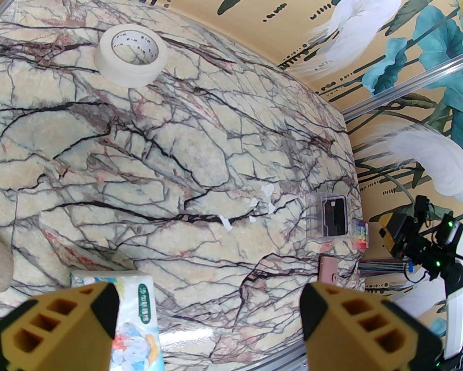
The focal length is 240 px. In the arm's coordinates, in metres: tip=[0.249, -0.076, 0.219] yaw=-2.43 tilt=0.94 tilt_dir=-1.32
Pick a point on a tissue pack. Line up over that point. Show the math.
Tissue pack: pixel (134, 319)
Going straight down, the gripper lands at: (107, 266)
Offset right in the picture ≈ 0.017 m
Offset up in the picture ≈ -0.054 m
Picture right, in the arm's axes = (cos(yaw), sin(yaw)) = (cos(-2.43), sin(-2.43)) = (-0.757, -0.653)
Picture up, in the arm's axes = (-sin(yaw), cos(yaw)) = (0.653, -0.757)
Move = offset right · picture right + offset up · picture up = 0.017 · (-0.757, -0.653) + (-0.054) · (0.653, -0.757) = (-0.048, 0.030) m
New position = tip + move = (0.249, -0.076) + (-0.048, 0.030) = (0.201, -0.046) m
Distance to move = √((-0.048)² + 0.030²) = 0.057 m
Lined up to begin with (within 0.02 m)? 0.057 ≥ 0.02, so no
